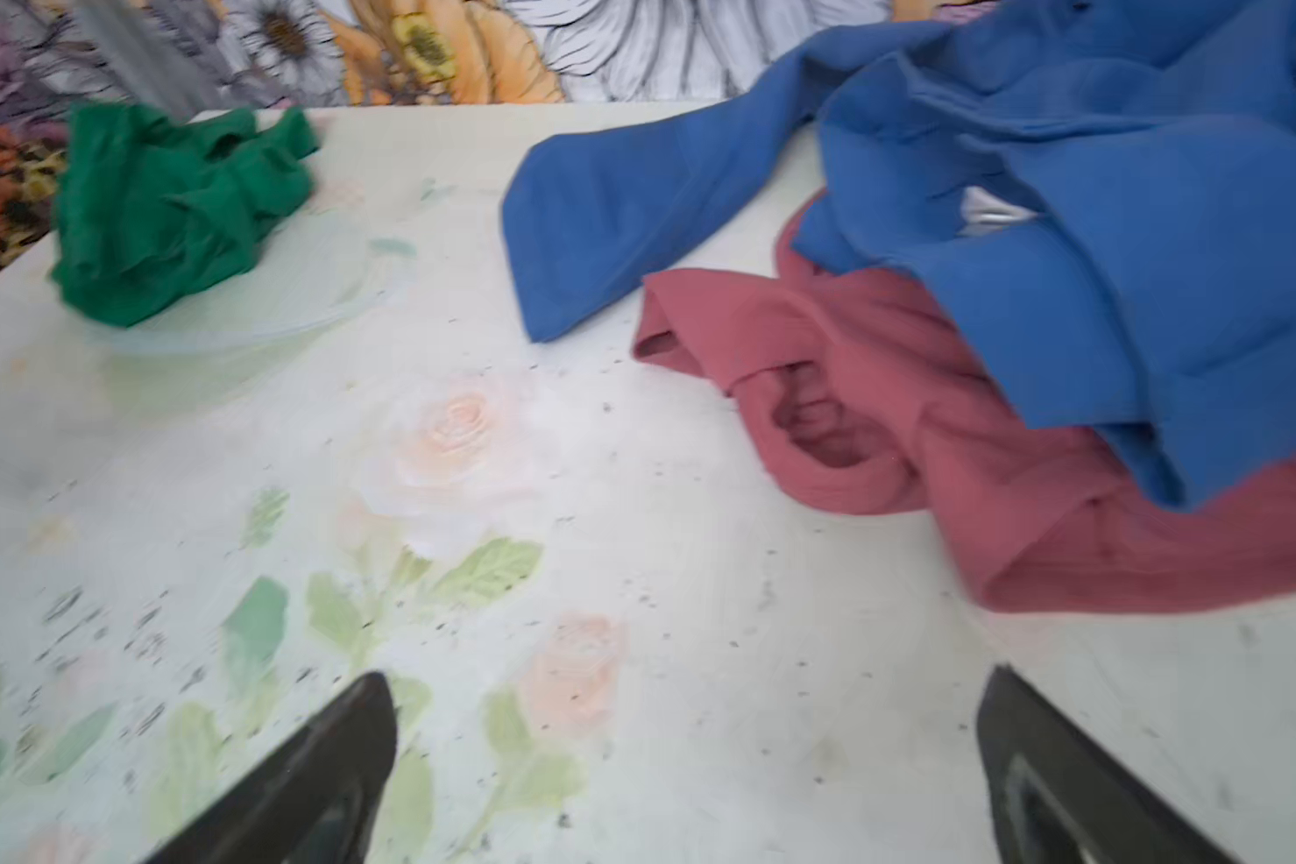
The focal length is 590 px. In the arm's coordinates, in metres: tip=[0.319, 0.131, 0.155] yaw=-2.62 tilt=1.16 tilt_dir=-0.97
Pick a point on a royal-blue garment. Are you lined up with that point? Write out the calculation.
Royal-blue garment: pixel (1241, 59)
Where the gripper would land if lowered vertically: (756, 799)
Gap right in the picture ≈ 0.243 m
Gap up in the picture ≈ 0.241 m
Picture right, in the arm's axes = (cos(yaw), sin(yaw)) = (cos(-2.62), sin(-2.62)) = (-0.867, -0.498)
Picture up, in the arm's axes = (-sin(yaw), cos(yaw)) = (0.498, -0.867)
Move = gap right × picture right + gap up × picture up = 0.243 × (-0.867, -0.498) + 0.241 × (0.498, -0.867) = (-0.091, -0.330) m
New position = tip + move = (0.319, 0.131) + (-0.091, -0.330) = (0.228, -0.199) m
Distance to move = √((-0.091)² + (-0.330)²) = 0.342 m
Lined up (within 0.02 m)? 0.342 ≥ 0.02, so no
